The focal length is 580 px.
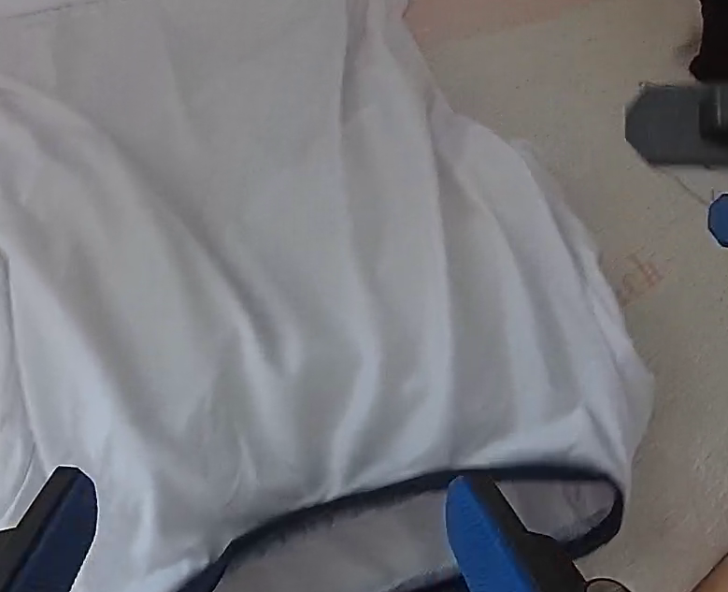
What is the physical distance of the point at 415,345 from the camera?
231mm

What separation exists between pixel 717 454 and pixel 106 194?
337 millimetres

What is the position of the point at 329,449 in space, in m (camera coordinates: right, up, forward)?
(-0.013, -0.059, 0.216)

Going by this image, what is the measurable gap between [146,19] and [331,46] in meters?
0.141

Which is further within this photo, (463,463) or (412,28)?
(412,28)

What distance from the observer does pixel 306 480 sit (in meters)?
0.210

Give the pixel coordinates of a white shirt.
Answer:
(277, 263)

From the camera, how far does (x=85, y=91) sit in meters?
0.330

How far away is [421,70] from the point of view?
37.1 centimetres

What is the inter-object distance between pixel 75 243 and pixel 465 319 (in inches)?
6.86

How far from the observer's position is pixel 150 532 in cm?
18.3

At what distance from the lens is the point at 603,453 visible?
21.7cm

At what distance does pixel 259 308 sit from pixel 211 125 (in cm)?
14.5

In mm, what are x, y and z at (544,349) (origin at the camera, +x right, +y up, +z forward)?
(78, -22, 237)

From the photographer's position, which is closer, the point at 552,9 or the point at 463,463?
the point at 463,463

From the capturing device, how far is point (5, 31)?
13.06 inches

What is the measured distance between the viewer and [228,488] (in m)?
0.198

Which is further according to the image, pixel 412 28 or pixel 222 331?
pixel 412 28
